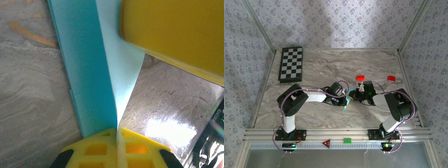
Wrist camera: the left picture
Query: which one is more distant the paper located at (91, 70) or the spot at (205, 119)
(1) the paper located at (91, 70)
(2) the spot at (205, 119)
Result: 2
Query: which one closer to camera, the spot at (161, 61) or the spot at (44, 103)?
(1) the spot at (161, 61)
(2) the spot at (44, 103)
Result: 2
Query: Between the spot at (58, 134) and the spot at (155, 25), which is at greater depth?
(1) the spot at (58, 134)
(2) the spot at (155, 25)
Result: 1
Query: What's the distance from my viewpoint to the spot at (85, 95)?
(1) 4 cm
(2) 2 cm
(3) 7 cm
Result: 3
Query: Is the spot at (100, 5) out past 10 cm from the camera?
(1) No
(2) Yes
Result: 1
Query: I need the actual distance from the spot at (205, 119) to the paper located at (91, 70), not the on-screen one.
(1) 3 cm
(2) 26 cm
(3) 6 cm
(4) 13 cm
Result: 2
